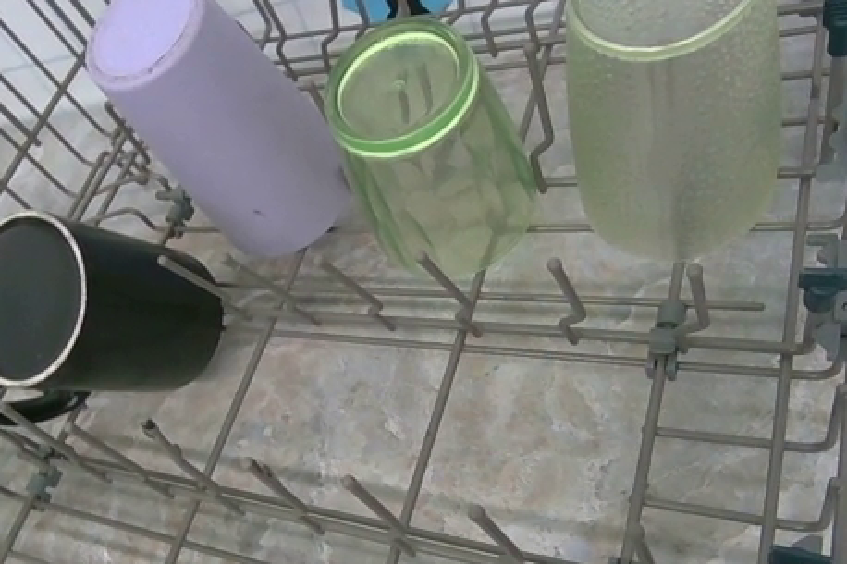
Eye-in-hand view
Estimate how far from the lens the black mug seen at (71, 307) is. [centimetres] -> 30.9 centimetres, roughly.
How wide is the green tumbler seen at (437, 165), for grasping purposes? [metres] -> I'd say 0.069 metres.
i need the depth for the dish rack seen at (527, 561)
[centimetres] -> Depth: 28.6 centimetres.
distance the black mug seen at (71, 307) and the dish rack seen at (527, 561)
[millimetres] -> approx 218 millimetres
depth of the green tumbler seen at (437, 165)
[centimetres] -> Looks like 28.7 centimetres.
